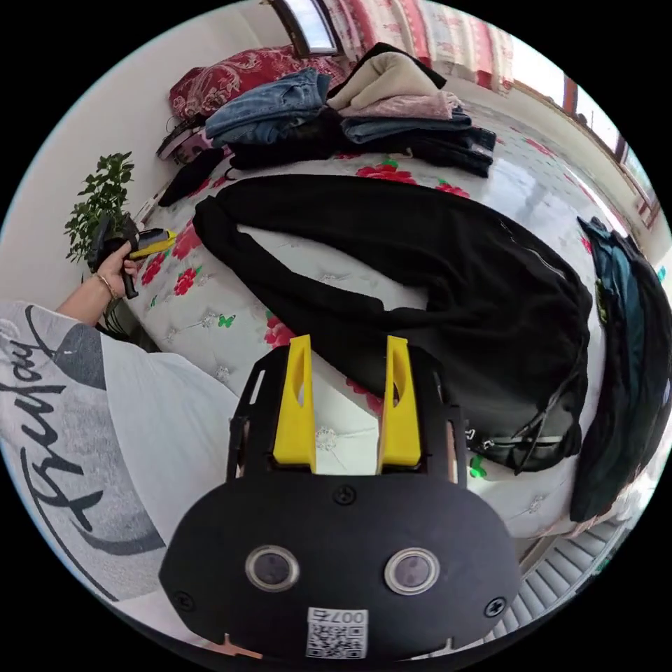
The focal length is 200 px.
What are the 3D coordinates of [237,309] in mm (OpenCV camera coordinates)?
(-214, -70, 383)

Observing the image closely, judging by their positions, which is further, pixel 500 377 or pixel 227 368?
pixel 227 368

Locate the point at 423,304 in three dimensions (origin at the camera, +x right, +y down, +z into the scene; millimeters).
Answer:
(148, -65, 317)

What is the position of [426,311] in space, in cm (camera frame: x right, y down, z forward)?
(14.1, -4.9, 29.1)

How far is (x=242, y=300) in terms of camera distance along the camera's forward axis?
0.387m

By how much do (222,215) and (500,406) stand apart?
2.768 ft

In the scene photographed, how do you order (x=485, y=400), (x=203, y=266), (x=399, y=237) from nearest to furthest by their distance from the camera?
(x=485, y=400) < (x=399, y=237) < (x=203, y=266)

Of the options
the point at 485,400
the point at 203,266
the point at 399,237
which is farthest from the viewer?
the point at 203,266

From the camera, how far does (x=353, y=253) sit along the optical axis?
1.199ft

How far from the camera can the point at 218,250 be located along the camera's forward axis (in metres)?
0.436

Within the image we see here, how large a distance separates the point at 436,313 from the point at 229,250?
49.2 cm

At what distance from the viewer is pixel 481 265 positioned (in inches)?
11.57

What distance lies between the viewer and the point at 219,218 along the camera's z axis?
477 millimetres

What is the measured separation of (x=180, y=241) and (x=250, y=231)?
14.19 inches

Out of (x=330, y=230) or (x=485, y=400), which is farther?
(x=330, y=230)

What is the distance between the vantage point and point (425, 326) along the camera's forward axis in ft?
0.950

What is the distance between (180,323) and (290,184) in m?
0.490

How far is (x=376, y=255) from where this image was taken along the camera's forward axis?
0.349 m

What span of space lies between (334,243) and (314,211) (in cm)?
12.1

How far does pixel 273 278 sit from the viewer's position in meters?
0.375

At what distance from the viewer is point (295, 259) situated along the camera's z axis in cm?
39.0

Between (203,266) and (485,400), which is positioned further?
(203,266)

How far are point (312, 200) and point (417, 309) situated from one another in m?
0.379
